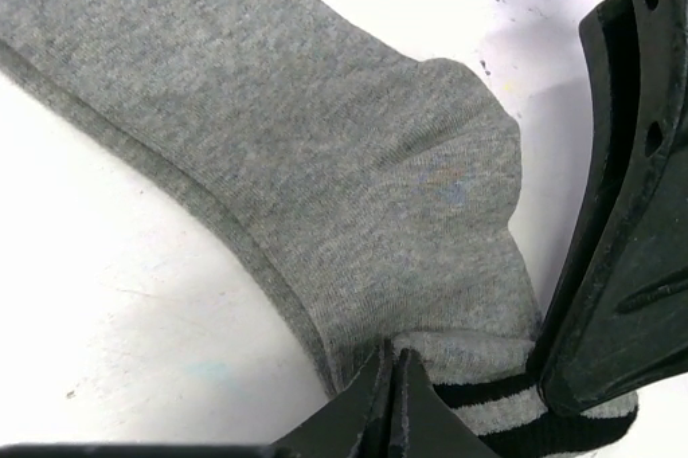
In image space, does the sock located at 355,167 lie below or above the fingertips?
Above
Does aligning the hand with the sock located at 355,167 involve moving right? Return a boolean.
False
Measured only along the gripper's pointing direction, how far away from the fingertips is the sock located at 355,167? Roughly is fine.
46 mm
